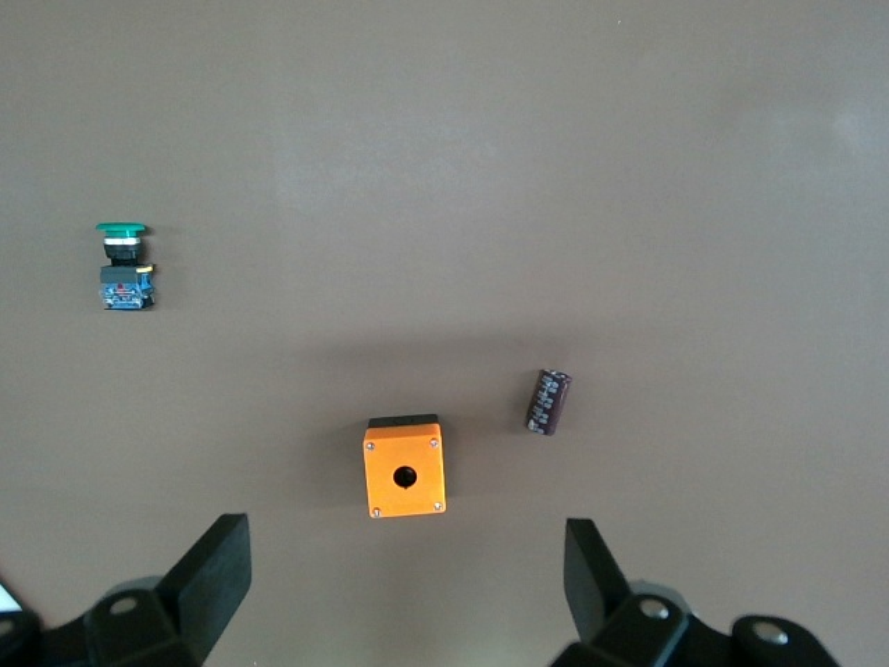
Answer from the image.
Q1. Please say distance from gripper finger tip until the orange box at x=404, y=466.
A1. 34 cm

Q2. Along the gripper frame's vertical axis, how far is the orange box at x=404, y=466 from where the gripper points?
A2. down 10 cm

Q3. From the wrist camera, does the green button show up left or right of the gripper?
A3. left

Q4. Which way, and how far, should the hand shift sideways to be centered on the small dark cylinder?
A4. right 12 cm

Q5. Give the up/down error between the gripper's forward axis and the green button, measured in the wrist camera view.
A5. up 9 cm

